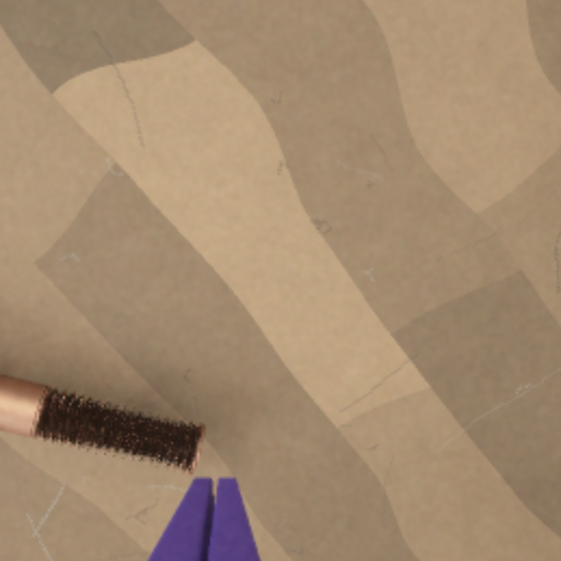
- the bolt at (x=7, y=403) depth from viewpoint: 16.0 cm
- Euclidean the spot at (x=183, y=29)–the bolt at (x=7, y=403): 8.5 cm
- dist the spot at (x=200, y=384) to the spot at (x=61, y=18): 8.4 cm
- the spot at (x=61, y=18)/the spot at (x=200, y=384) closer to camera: The spot at (x=61, y=18)
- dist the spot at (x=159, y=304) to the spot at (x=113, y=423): 2.7 cm
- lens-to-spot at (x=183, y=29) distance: 14.5 cm
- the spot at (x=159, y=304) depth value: 16.8 cm
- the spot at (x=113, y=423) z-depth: 16.4 cm
